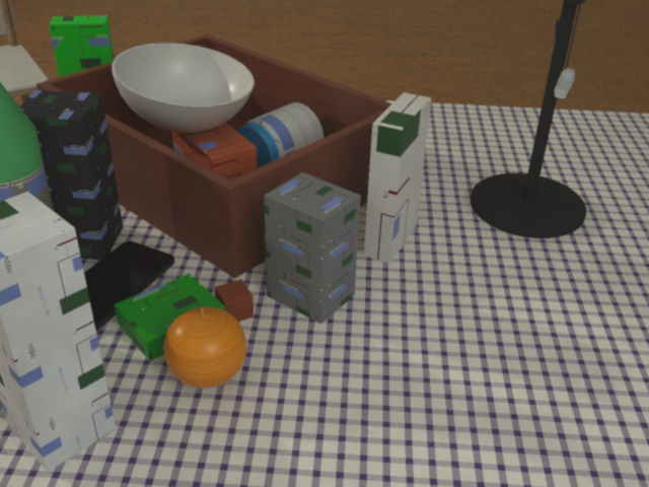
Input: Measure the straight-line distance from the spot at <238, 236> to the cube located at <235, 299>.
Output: 8.7cm
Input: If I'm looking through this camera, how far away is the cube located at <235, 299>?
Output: 76.4cm
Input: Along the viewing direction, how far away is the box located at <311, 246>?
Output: 73.4cm
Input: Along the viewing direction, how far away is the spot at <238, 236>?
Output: 82.0cm
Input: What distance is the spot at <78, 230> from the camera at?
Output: 84.6cm
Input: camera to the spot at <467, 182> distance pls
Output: 104.4cm
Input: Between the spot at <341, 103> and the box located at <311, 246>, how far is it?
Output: 34.8cm
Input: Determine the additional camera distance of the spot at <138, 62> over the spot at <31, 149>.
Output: 27.6cm
